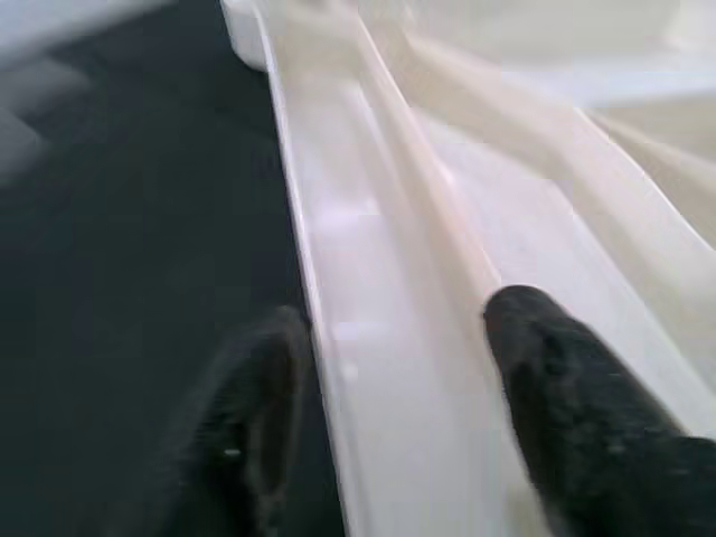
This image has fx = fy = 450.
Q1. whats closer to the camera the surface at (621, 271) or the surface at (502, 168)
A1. surface at (621, 271)

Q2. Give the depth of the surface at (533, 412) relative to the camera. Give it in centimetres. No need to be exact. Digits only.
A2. 7

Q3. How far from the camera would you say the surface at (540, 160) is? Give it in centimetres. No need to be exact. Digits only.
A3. 22

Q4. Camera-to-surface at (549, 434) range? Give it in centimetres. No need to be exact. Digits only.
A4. 7

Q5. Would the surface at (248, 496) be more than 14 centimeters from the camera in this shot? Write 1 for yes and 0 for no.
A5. 0

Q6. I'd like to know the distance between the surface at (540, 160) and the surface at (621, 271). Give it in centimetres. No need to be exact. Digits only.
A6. 7

